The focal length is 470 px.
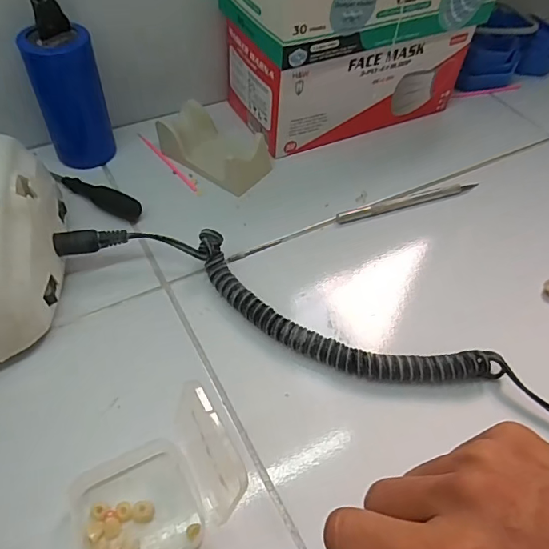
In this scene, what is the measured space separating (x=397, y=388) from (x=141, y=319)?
0.560 ft

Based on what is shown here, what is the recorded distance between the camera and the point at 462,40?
41.7 centimetres

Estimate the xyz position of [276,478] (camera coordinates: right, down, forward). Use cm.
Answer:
(0.1, 11.0, 25.7)

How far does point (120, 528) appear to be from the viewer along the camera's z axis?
23.4 centimetres

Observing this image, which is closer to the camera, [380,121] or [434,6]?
[434,6]

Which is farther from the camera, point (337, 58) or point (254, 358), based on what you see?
point (337, 58)

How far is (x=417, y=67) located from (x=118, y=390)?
353mm

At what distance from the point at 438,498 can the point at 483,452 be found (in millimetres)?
30

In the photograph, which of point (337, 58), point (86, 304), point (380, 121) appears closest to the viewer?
point (86, 304)

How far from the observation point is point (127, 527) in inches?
9.21

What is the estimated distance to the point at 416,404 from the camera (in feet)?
0.932

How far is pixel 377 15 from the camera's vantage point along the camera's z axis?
349 mm

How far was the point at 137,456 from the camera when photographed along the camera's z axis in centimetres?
25.6

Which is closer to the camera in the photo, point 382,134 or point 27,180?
point 27,180

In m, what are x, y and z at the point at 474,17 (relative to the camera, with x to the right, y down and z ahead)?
(0.167, -0.215, 0.396)

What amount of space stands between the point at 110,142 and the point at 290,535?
334 millimetres

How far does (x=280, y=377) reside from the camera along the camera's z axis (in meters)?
0.292

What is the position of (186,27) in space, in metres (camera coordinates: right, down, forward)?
(-0.091, -0.255, 0.490)

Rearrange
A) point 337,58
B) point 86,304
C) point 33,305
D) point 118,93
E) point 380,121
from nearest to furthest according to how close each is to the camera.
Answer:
1. point 33,305
2. point 86,304
3. point 337,58
4. point 380,121
5. point 118,93

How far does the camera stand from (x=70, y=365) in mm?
290

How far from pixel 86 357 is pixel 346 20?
291 millimetres

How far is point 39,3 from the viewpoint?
31.5 centimetres

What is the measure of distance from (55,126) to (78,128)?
0.016 m
